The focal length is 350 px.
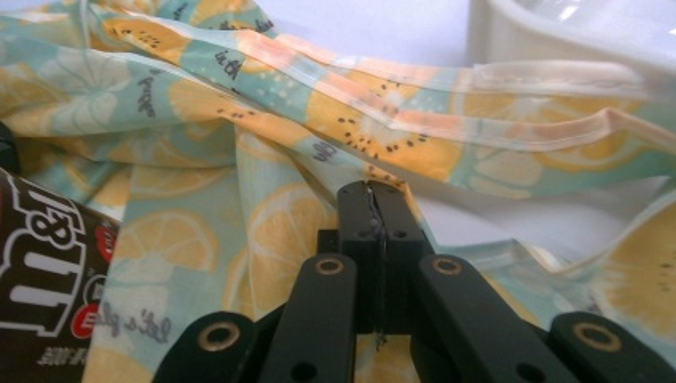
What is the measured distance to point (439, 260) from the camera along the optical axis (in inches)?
2.87

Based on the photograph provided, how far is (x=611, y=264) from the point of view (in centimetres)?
9.0

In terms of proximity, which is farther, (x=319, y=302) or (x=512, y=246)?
(x=512, y=246)

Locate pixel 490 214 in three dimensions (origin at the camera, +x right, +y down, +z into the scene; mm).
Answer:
(47, 7, 106)

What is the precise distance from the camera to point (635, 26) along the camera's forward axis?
0.12m

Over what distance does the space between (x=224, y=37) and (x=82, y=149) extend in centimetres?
7.1

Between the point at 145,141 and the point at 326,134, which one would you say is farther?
the point at 145,141

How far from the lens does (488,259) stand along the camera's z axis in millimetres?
97

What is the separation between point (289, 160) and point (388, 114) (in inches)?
1.42

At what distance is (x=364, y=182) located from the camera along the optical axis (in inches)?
4.06

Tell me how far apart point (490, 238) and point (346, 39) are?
0.363 feet

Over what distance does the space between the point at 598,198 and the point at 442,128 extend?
0.05 m

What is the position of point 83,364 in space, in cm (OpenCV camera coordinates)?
(-6.7, 4.6, 9.1)

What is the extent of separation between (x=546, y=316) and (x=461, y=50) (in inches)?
4.14

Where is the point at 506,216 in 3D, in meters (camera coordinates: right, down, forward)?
(0.051, 0.008, 0.104)

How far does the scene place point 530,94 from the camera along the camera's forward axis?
98 mm

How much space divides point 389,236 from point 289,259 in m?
0.03

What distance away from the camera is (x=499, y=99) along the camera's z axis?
103mm

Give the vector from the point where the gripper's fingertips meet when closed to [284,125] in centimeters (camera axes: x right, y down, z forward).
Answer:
(-2.7, -2.9, 0.6)

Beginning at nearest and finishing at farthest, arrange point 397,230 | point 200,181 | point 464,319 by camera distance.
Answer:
point 464,319
point 397,230
point 200,181

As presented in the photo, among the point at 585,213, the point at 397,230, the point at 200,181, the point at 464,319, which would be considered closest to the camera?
the point at 464,319

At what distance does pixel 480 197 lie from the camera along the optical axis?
110 mm

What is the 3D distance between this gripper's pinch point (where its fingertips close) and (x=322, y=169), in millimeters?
21

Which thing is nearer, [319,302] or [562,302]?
[319,302]

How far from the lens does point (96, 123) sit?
0.336 ft

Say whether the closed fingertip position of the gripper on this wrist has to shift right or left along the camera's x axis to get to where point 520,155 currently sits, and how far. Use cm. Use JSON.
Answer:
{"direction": "right", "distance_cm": 4.3}

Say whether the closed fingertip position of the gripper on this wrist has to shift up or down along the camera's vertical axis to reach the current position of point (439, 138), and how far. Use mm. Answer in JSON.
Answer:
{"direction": "up", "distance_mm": 23}
